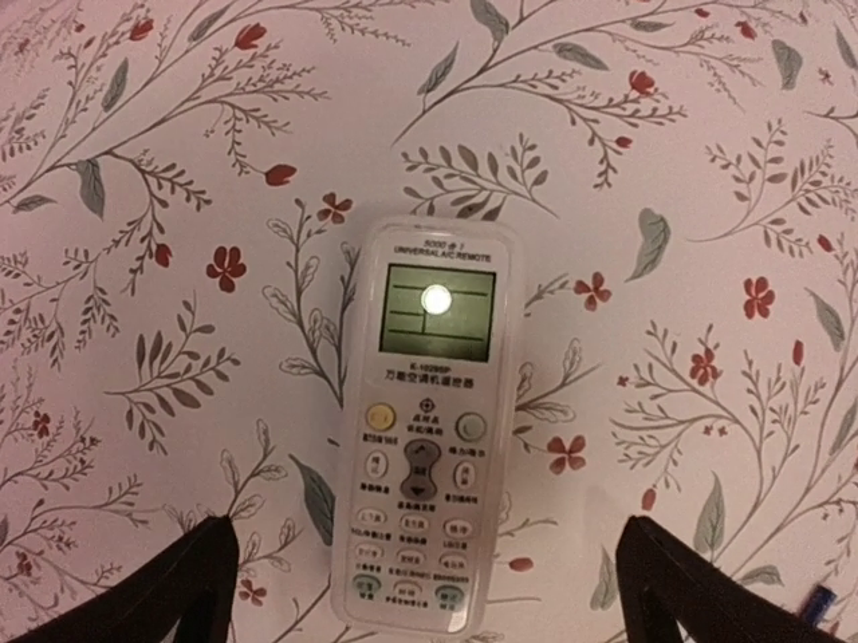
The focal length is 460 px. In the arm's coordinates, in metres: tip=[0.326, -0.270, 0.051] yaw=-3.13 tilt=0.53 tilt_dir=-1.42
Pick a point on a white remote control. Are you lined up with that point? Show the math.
White remote control: at (433, 367)
Spot straight below the gripper: (434, 509)
Offset right in the image ≈ -0.001 m
Offset up in the image ≈ 0.041 m
Image right, in the arm's axes = (cos(yaw), sin(yaw)) = (cos(-3.13), sin(-3.13)) = (-1.000, -0.012)
Image up, in the arm's axes = (-sin(yaw), cos(yaw)) = (0.012, -1.000)
Move = offset right × image right + offset up × image up = -0.001 × (-1.000, -0.012) + 0.041 × (0.012, -1.000) = (0.001, -0.041) m
Target = tip + move = (0.326, -0.270) + (0.001, -0.041) = (0.327, -0.311) m
Distance to move = √(0.001² + (-0.041)²) = 0.041 m
Lined up (within 0.02 m)? 0.041 ≥ 0.02, so no
